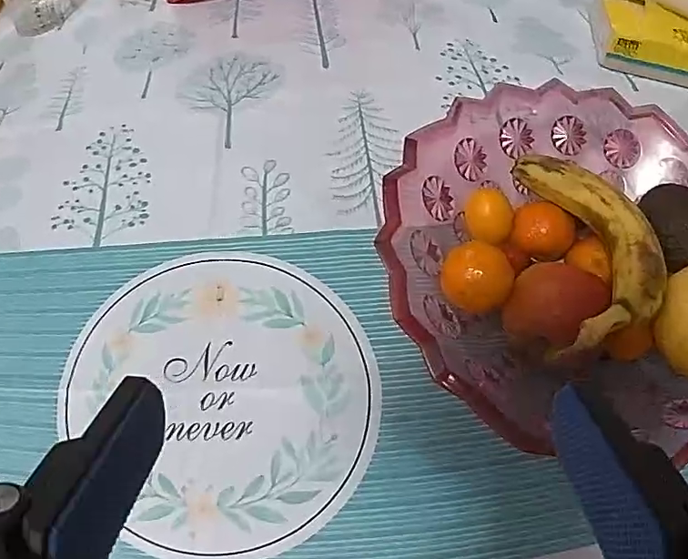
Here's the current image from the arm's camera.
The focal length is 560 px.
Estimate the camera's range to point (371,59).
Point (371,59) has a depth from the camera of 48.9 centimetres.
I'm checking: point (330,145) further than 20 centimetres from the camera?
Yes
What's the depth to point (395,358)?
The z-distance from the camera to point (395,358) is 34.3 centimetres.
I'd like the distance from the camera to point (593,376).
Relative to the camera, point (593,376) sits at a depth of 31.9 centimetres.
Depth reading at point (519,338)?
The distance between the lens and point (519,338) is 30.5 centimetres.
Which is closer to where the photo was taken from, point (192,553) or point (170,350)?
The nearer to the camera, of point (192,553) and point (170,350), is point (192,553).
